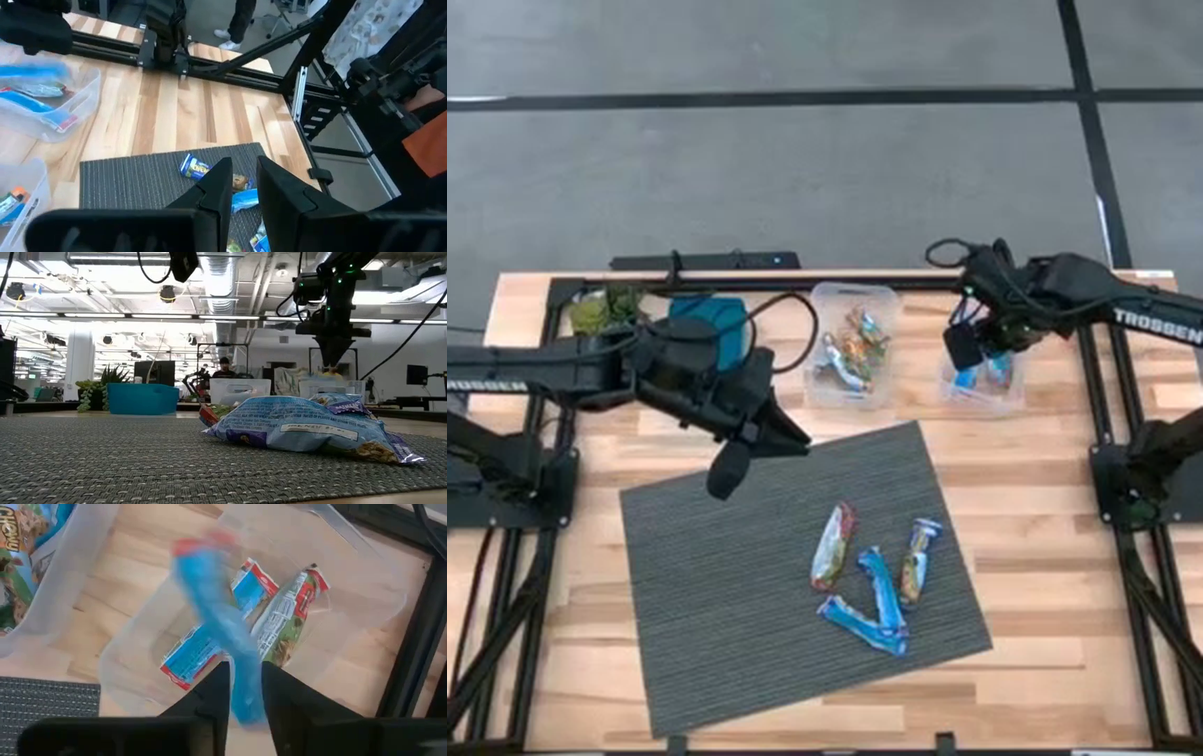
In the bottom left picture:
Query: Moving forward 4.4 centimeters along where it's aimed, does the hand stay short of the blue bar @ (217, 618)?
A: No
B: Yes
Result: B
Query: What's the left-right separation from the fingertips to the blue bar @ (217, 618)? I need it in cm.
Result: 1.6 centimeters to the left.
